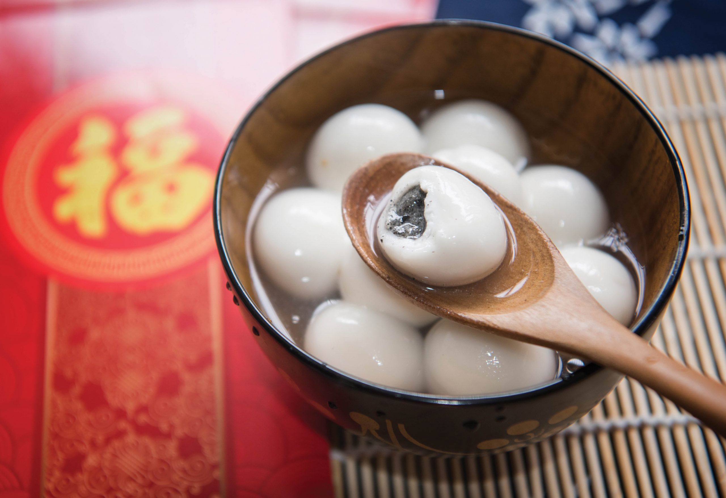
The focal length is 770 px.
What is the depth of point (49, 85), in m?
0.302
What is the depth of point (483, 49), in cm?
24.0
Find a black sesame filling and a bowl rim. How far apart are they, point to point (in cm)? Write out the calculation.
Black sesame filling: pixel (408, 214), depth: about 20.5 cm
Bowl rim: pixel (430, 397), depth: about 16.7 cm
Gap in the image plane: about 4.1 cm
Depth gap = 20.5 - 16.7 = 3.8 cm
Total distance = sqrt(gap in the image plane^2 + depth gap^2) = sqrt(4.1^2 + 3.8^2) = 5.6 cm
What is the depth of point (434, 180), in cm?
20.0
